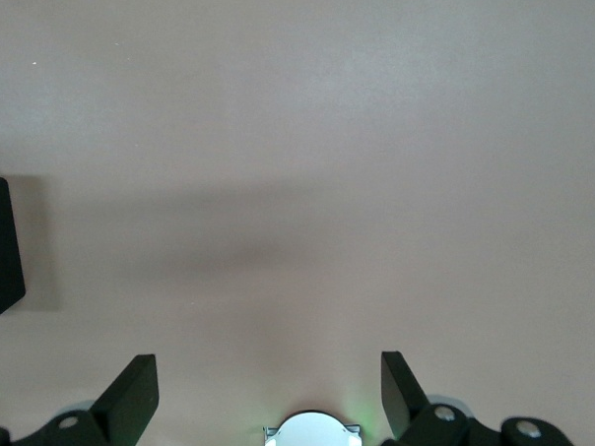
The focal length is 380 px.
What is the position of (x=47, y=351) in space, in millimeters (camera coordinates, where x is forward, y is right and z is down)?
(730, -484, 250)

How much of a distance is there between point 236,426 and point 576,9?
90.9 centimetres

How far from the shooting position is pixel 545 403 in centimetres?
71.3

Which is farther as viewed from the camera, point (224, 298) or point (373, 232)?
point (224, 298)

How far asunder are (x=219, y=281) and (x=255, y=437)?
1.129 feet

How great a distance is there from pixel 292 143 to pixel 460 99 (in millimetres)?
267

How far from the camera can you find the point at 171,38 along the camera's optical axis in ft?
1.886

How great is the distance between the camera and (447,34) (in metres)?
0.558

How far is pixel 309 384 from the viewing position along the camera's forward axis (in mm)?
724

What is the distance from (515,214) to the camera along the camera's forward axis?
62.3 cm

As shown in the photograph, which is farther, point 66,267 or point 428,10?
point 66,267

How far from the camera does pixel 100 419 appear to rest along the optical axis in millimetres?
114

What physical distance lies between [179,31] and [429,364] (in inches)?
27.84

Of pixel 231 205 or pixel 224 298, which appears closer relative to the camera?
pixel 231 205

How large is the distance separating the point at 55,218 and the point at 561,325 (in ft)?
2.984

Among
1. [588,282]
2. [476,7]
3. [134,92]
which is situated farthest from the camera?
[588,282]

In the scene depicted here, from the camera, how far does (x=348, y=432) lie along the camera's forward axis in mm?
728

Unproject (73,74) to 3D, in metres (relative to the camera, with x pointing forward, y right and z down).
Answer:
(0.594, -0.354, -0.235)

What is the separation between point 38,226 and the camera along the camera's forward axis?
66.3cm

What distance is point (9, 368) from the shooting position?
74.3 cm

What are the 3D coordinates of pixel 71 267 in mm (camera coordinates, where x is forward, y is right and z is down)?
(681, -408, 80)

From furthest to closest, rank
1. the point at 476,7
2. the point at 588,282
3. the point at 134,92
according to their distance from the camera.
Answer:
the point at 588,282, the point at 134,92, the point at 476,7

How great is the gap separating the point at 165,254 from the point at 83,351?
0.272 metres
